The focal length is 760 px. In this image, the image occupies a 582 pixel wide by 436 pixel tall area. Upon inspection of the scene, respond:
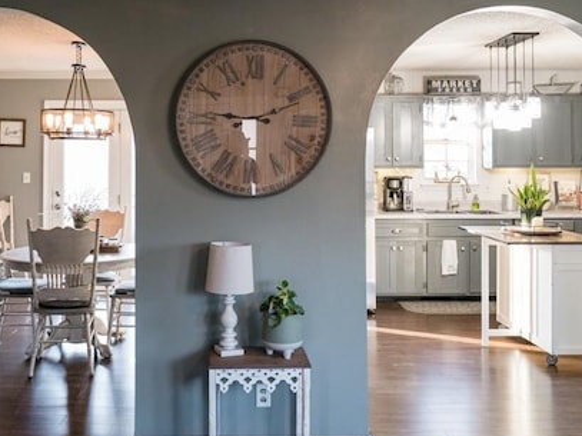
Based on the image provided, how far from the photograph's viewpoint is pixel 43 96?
7991 mm

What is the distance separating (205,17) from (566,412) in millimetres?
2947

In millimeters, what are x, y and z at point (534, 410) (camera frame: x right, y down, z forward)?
(1384, 1102, 4410)

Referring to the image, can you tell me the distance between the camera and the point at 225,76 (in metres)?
3.64

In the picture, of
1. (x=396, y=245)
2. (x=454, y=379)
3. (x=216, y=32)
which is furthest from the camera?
(x=396, y=245)

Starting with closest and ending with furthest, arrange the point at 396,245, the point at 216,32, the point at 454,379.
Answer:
1. the point at 216,32
2. the point at 454,379
3. the point at 396,245

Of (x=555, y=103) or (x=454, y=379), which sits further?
(x=555, y=103)

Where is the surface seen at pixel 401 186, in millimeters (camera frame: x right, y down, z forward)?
(1195, -341, 8407)

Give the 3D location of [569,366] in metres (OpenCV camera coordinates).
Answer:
(1.96, 1.05, 5.46)

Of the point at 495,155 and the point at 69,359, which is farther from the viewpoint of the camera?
the point at 495,155

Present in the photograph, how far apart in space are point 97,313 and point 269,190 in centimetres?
395

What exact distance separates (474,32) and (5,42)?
3.67 m

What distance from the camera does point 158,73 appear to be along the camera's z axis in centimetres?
365

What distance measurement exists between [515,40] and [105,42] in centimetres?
396

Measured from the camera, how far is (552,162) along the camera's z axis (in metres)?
8.34

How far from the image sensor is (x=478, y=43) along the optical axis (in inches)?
259

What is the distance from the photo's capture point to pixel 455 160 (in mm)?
8692

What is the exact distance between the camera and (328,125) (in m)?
3.68

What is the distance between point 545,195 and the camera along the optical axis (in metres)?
6.06

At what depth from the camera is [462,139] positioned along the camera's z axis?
868cm

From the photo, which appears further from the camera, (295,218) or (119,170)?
(119,170)

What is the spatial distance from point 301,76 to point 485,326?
10.4ft

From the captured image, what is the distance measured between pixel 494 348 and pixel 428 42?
2555mm
